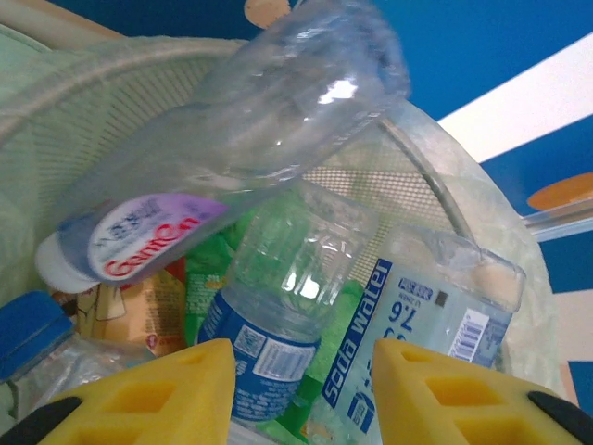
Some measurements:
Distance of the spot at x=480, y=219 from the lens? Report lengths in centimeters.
21.2 cm
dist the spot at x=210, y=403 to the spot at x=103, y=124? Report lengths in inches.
4.3 in
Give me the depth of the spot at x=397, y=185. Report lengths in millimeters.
228 mm
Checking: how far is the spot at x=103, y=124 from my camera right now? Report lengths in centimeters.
13.3 cm
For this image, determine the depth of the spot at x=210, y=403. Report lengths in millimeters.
72 mm
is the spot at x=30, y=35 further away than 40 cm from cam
No
